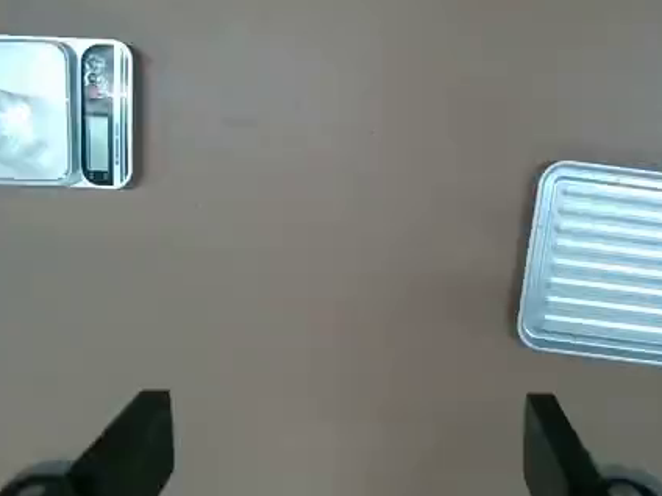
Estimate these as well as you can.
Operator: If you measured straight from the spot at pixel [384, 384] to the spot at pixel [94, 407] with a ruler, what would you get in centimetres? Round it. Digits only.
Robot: 32
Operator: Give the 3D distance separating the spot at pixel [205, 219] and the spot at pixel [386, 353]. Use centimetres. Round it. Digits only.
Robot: 24
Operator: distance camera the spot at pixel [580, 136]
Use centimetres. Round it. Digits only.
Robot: 59
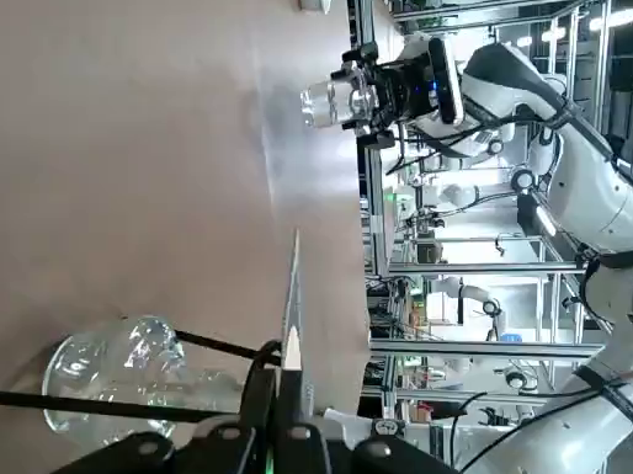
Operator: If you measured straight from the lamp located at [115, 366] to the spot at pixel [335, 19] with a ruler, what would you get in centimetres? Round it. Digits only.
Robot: 101
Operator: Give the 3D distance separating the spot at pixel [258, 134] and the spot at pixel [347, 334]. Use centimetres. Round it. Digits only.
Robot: 68
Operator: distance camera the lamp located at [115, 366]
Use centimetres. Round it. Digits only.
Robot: 25
